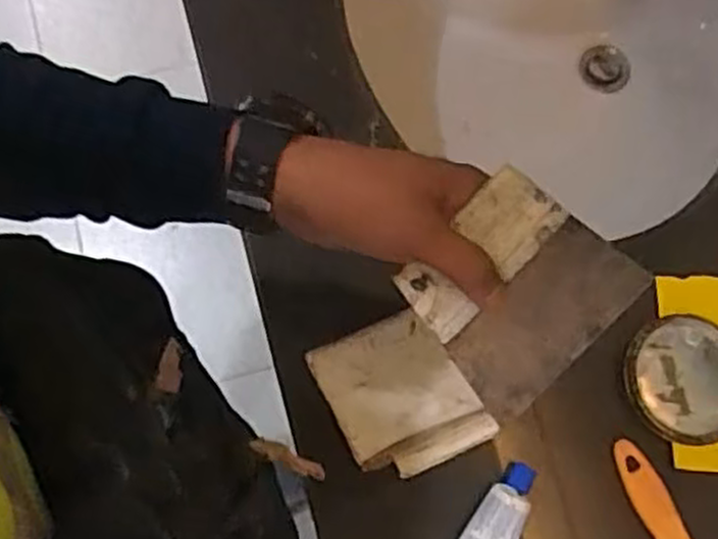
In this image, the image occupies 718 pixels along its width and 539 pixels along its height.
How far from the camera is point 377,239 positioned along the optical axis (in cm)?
38.8

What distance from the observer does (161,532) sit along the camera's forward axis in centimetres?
29.5

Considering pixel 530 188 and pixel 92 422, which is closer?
pixel 92 422

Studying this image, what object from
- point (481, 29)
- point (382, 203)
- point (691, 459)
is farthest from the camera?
point (481, 29)

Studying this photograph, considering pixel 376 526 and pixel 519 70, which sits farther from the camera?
pixel 519 70

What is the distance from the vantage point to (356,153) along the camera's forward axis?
1.285ft

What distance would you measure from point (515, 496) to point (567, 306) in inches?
8.14

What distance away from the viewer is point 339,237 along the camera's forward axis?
1.295 feet

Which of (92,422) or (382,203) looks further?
(382,203)

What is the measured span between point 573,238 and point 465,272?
0.214 feet

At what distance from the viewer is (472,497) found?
57.1 centimetres

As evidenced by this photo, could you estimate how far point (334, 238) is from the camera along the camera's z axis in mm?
396

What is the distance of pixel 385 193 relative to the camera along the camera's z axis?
0.38 m

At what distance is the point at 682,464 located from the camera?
1.864 feet

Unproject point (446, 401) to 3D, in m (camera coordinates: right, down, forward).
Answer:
(0.063, 0.096, 0.575)

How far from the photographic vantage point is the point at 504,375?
1.361 feet

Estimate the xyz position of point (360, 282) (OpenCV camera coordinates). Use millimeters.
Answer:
(1, 10, 639)

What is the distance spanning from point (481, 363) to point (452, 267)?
0.06m

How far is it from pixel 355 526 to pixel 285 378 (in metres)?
0.13

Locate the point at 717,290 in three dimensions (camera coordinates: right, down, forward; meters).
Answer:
(0.276, 0.016, 0.603)

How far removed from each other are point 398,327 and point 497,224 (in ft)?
0.67

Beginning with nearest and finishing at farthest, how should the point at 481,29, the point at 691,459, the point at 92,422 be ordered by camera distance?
the point at 92,422, the point at 691,459, the point at 481,29

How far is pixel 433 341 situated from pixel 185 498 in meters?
0.31
